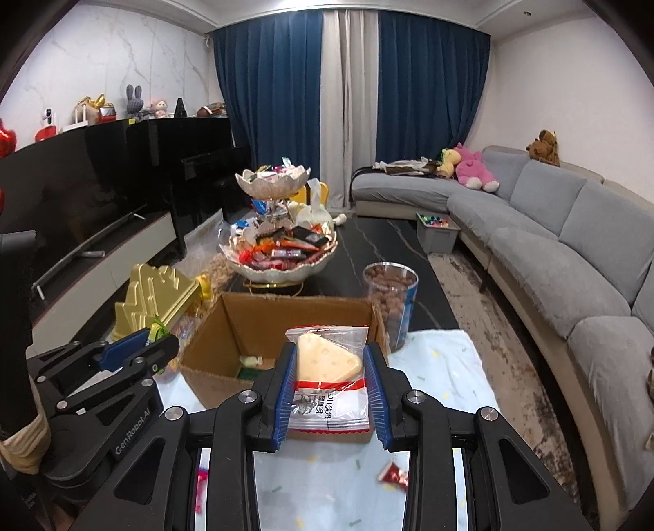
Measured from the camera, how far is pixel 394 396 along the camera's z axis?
2.96 inches

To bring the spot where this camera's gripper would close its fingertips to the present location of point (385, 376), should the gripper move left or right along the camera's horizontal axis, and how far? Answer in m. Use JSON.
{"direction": "right", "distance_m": 0.019}

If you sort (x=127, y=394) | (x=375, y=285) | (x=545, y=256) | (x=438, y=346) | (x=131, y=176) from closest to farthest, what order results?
(x=127, y=394) → (x=375, y=285) → (x=438, y=346) → (x=545, y=256) → (x=131, y=176)

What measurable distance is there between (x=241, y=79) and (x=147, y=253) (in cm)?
208.5

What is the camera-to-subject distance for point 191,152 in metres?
1.743

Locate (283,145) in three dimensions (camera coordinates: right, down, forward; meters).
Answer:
(-0.486, -1.389, 2.281)

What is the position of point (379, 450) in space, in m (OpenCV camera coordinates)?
(0.068, 0.236, 0.291)

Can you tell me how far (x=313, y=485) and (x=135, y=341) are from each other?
273 millimetres

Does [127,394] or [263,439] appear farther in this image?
[127,394]

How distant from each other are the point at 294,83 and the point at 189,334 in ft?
8.405

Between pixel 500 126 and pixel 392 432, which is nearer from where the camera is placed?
pixel 392 432

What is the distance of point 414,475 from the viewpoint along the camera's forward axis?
46 mm

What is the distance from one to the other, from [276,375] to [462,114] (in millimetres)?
2950

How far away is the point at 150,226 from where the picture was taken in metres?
1.266

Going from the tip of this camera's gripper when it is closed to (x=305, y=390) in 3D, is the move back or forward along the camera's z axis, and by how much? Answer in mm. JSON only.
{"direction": "back", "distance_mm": 24}

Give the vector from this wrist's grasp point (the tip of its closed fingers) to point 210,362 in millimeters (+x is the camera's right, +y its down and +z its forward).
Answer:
(-169, 76, 180)

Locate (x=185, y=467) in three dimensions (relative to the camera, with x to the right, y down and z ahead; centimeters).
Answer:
(-4.0, 5.1, 4.6)

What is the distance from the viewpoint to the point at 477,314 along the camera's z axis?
44.23 inches

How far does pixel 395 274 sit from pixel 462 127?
8.576 ft

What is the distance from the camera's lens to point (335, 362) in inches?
4.39

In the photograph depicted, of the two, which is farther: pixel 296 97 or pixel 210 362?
pixel 296 97

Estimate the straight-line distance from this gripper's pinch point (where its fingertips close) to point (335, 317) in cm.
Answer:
22.6

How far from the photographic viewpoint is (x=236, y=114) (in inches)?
85.14

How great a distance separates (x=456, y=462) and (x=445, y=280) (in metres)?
1.306

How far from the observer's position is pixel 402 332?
43.2cm

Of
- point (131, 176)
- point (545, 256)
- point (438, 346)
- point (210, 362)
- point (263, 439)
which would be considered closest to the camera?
point (263, 439)

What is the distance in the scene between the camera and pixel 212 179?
1768 millimetres
